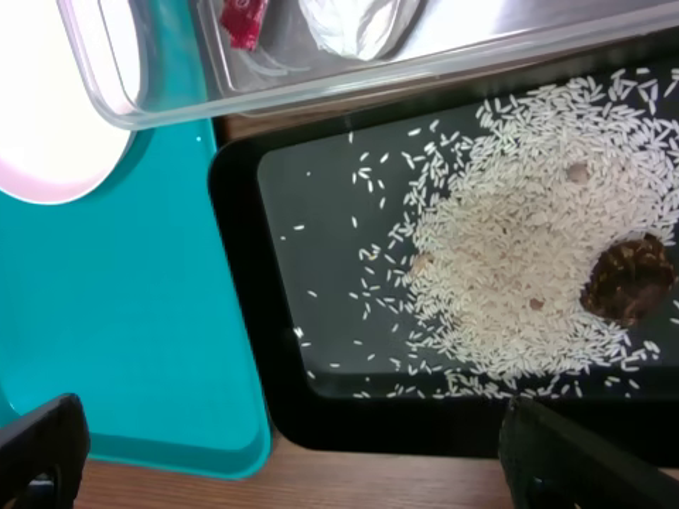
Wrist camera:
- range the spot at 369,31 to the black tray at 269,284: 6.1 inches.
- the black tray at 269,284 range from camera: 11.3 inches.
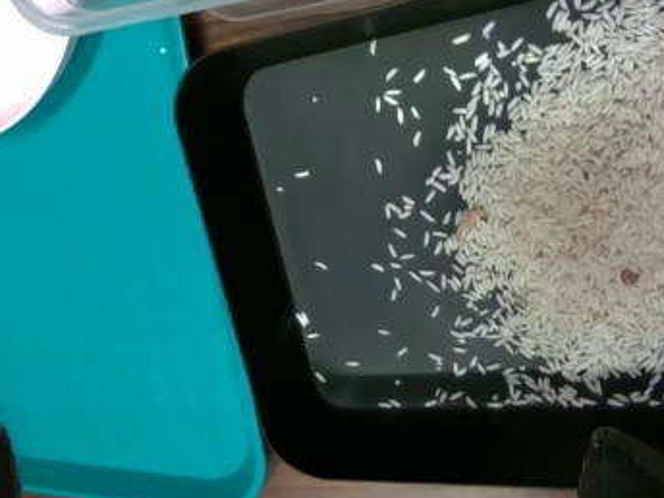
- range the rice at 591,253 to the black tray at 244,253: 5.6 inches.
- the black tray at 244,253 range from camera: 10.9 inches.
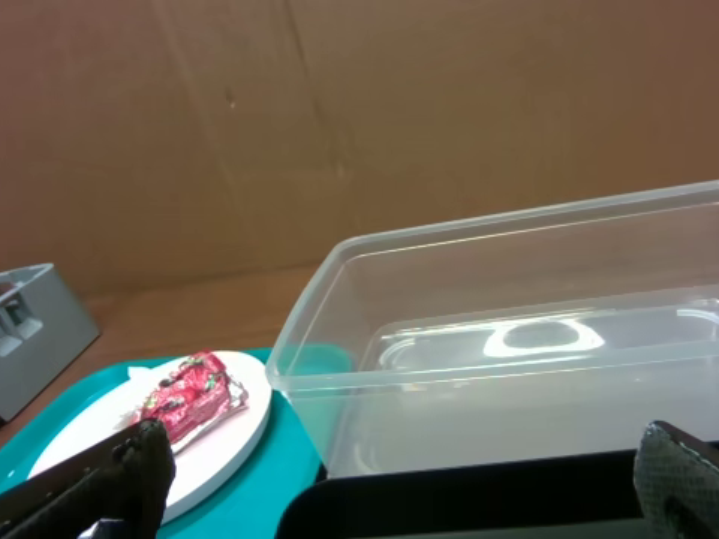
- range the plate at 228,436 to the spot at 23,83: 20.8 inches.
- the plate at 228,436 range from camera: 14.8 inches.
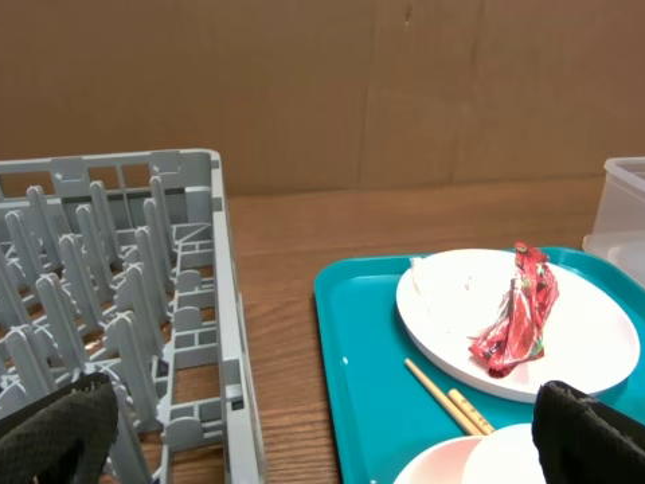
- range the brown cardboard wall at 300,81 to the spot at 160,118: 7.1 inches.
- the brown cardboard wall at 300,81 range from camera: 21.6 inches.
